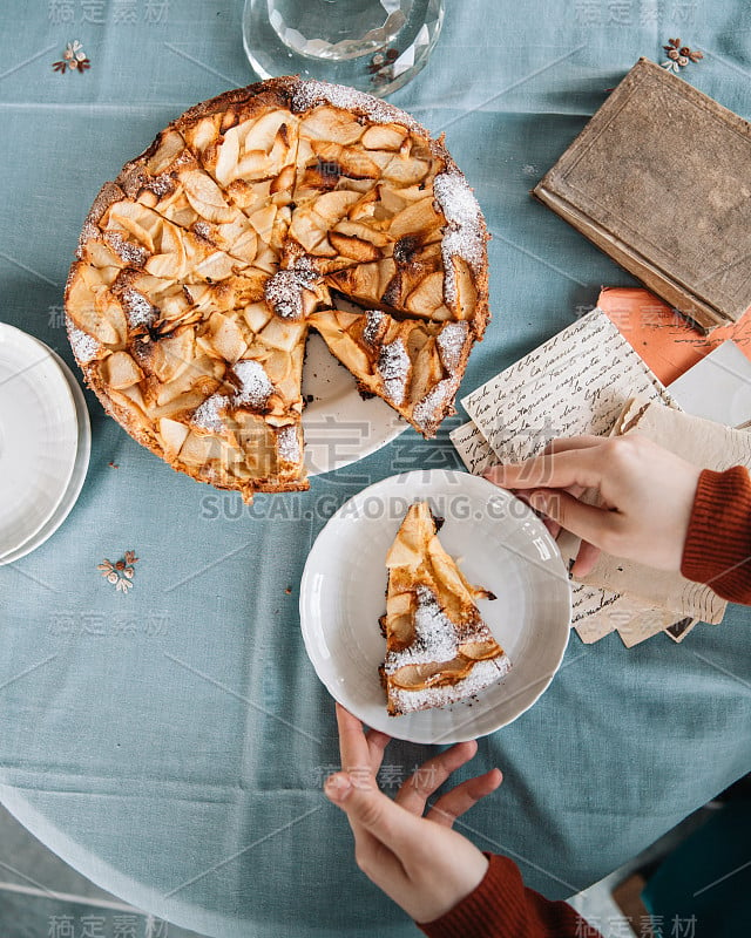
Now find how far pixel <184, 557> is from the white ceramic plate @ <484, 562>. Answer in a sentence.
I'd say 20.4 centimeters.
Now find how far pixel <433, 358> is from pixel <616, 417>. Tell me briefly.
Looks like 15.7 centimeters.
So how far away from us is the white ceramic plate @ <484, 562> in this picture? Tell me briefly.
Depth: 67.8 centimeters.
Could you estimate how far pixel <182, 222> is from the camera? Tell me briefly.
Looks like 63.2 centimeters.
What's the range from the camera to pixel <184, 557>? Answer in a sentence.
That's 70.3 centimeters.
